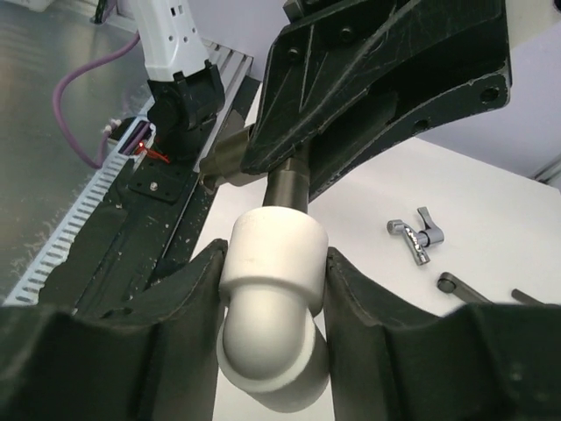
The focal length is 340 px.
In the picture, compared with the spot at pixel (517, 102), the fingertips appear lower.
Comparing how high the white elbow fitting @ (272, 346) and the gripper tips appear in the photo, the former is lower.
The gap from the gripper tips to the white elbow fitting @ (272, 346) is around 5.4 cm.
